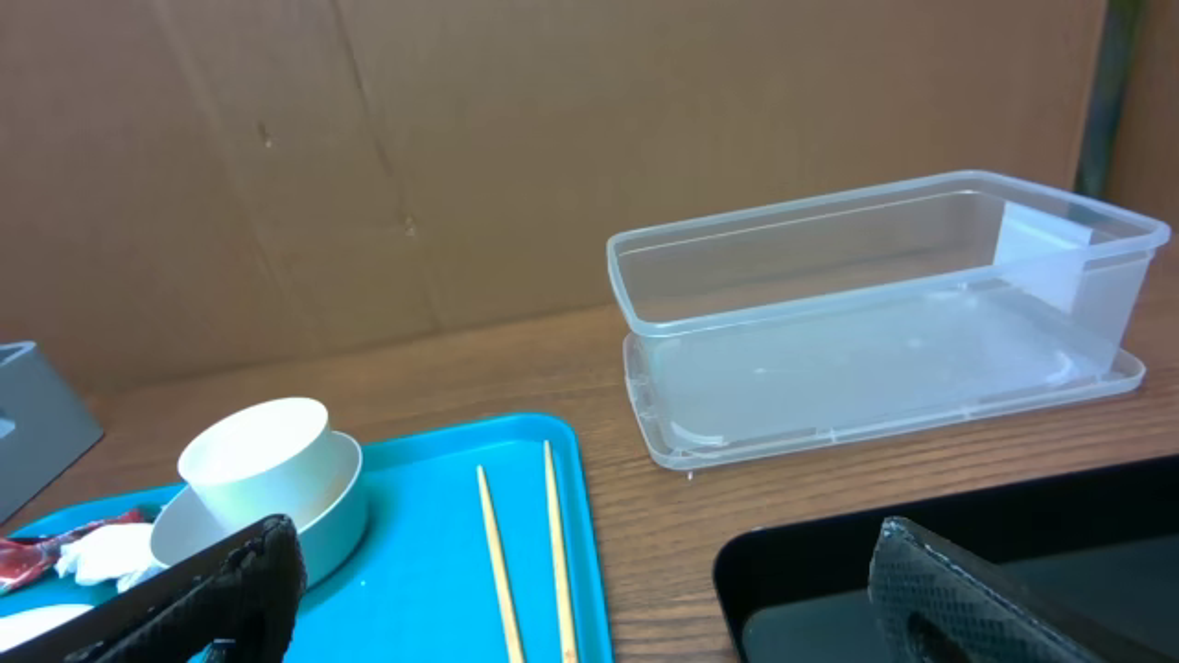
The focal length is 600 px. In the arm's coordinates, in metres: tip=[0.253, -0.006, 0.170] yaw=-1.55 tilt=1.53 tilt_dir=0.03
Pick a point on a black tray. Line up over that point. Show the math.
Black tray: at (1078, 531)
Going straight down, the gripper lands: below the image
Gap right in the image ≈ 0.203 m
Gap up in the image ≈ 0.137 m
Image right, in the arm's axes = (cos(yaw), sin(yaw)) = (cos(-1.55), sin(-1.55)) = (0.021, -1.000)
Image up, in the arm's axes = (-sin(yaw), cos(yaw)) = (1.000, 0.021)
Move = gap right × image right + gap up × image up = 0.203 × (0.021, -1.000) + 0.137 × (1.000, 0.021) = (0.141, -0.200) m
New position = tip + move = (0.253, -0.006) + (0.141, -0.200) = (0.394, -0.206) m
Length of the move = √(0.141² + (-0.200)²) = 0.245 m
Lined up before moving (within 0.02 m)? 0.245 ≥ 0.02, so no
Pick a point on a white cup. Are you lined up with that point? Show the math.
White cup: at (280, 435)
Going straight down, the gripper lands: below the image
Gap right in the image ≈ -0.202 m
Gap up in the image ≈ 0.213 m
Image right, in the arm's axes = (cos(yaw), sin(yaw)) = (cos(-1.55), sin(-1.55)) = (0.021, -1.000)
Image up, in the arm's axes = (-sin(yaw), cos(yaw)) = (1.000, 0.021)
Move = gap right × image right + gap up × image up = -0.202 × (0.021, -1.000) + 0.213 × (1.000, 0.021) = (0.209, 0.206) m
New position = tip + move = (0.253, -0.006) + (0.209, 0.206) = (0.462, 0.200) m
Length of the move = √(0.209² + 0.206²) = 0.293 m
Lined up (within 0.02 m)? 0.293 ≥ 0.02, so no
